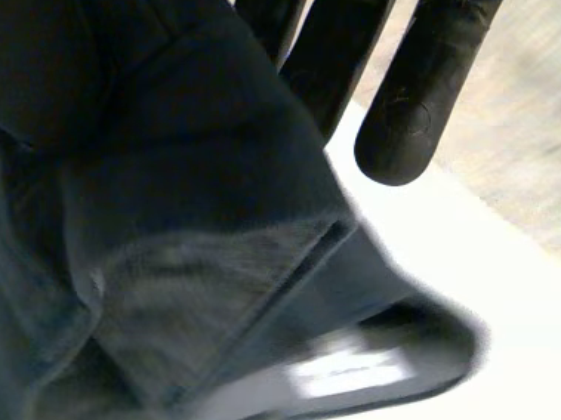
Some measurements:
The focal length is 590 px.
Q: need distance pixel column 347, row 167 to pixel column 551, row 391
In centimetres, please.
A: 22.8 centimeters
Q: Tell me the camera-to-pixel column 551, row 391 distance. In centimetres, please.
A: 43.9 centimeters
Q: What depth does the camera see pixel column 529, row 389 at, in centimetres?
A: 41.8 centimeters
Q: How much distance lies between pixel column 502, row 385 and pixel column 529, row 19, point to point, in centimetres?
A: 43.0 centimeters
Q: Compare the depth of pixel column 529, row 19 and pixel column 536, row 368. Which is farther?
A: pixel column 529, row 19
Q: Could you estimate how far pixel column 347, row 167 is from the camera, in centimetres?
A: 53.0 centimeters
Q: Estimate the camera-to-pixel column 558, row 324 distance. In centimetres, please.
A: 56.9 centimeters
